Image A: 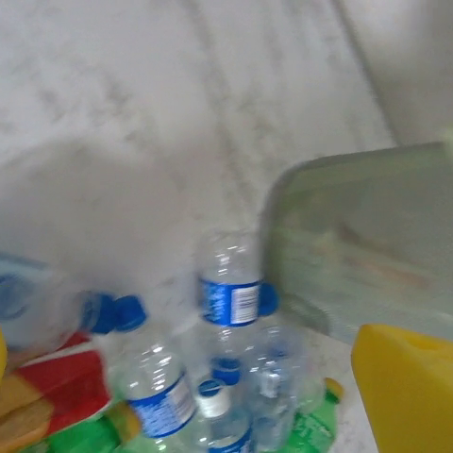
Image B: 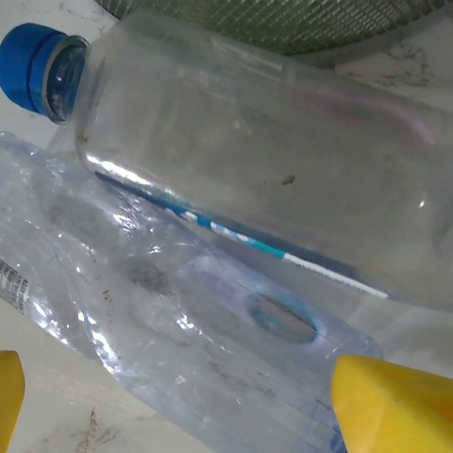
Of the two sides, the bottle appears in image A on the left.
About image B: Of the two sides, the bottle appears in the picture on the right.
